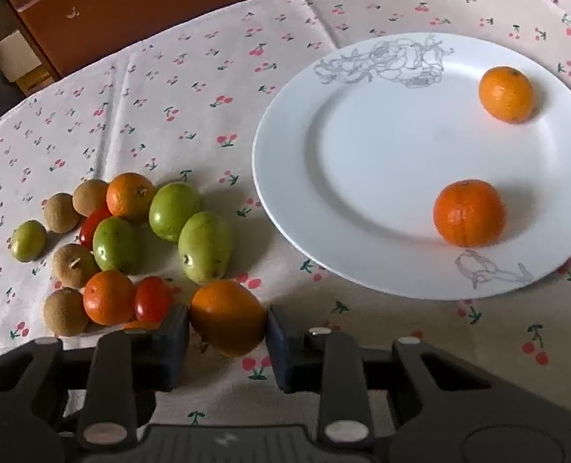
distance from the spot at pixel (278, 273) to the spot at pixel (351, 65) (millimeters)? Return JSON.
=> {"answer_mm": 160}
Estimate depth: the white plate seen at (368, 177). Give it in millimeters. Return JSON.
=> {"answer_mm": 220}
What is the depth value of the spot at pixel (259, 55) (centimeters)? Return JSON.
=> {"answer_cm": 32.5}
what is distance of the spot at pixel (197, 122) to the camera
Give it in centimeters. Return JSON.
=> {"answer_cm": 29.2}
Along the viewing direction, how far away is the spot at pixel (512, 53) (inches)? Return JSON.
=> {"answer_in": 9.3}
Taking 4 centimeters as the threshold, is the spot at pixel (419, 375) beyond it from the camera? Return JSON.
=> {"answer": true}
